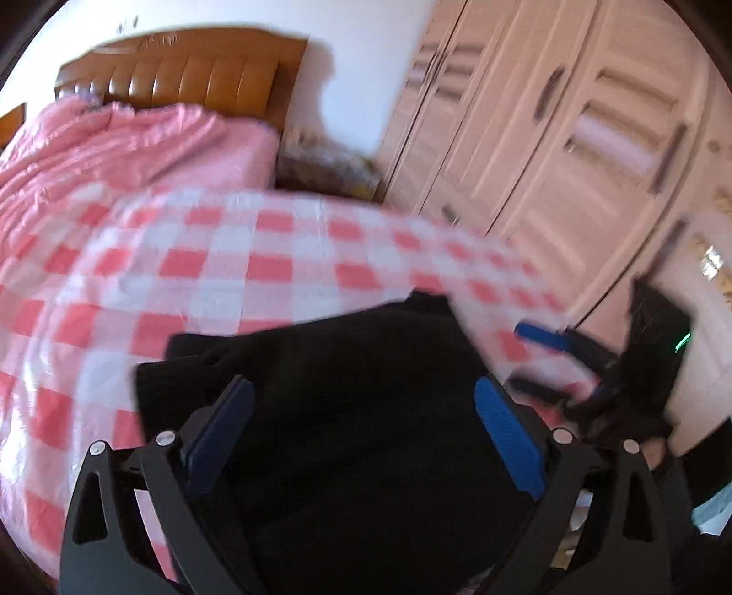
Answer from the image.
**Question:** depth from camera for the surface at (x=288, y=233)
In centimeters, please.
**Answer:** The surface at (x=288, y=233) lies at roughly 39.6 cm from the camera.

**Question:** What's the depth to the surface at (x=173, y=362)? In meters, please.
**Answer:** The range from the camera to the surface at (x=173, y=362) is 0.151 m.

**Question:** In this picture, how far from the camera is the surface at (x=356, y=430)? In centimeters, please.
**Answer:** The z-distance from the camera to the surface at (x=356, y=430) is 18.2 cm.

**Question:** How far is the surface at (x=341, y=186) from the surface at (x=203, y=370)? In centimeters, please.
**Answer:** The real-world distance between the surface at (x=341, y=186) and the surface at (x=203, y=370) is approximately 140.5 cm.

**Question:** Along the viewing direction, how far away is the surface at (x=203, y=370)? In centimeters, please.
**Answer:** Measured from the camera, the surface at (x=203, y=370) is 15.6 cm away.

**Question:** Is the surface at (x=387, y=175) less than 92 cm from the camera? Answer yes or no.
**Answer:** no

